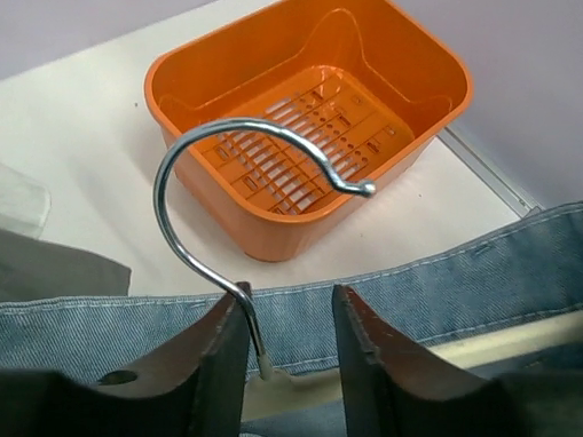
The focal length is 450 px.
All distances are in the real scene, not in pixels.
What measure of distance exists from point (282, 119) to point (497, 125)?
0.375 metres

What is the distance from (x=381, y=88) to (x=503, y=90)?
199 millimetres

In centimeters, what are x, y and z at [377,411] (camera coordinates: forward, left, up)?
(7.3, -1.4, -3.2)

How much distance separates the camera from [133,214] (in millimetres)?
618

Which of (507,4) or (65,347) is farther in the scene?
(507,4)

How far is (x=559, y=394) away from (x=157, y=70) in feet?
1.817

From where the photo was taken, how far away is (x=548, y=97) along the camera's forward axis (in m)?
0.673

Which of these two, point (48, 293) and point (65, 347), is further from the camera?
point (48, 293)

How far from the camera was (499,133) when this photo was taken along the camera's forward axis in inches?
30.40

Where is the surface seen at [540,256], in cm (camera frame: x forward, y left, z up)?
(16.4, -9.3, -1.4)

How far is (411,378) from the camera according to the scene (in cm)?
7.2

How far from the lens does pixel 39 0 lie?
0.634 meters

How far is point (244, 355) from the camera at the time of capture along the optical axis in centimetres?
11.8

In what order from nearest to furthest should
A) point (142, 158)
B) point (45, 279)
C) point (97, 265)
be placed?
1. point (45, 279)
2. point (97, 265)
3. point (142, 158)

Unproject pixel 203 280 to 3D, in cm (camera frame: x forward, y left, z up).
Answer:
(58.8, 11.6, -8.2)

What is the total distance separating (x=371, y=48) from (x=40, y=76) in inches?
20.34

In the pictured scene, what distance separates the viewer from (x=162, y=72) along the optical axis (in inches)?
21.15

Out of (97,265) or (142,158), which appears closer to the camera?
(97,265)

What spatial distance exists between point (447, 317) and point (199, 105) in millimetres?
540

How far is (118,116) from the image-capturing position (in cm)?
69.0

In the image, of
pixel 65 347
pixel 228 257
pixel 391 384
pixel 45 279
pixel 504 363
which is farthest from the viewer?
pixel 228 257

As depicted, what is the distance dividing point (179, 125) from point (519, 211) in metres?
0.560

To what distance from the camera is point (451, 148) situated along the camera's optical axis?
0.787 meters
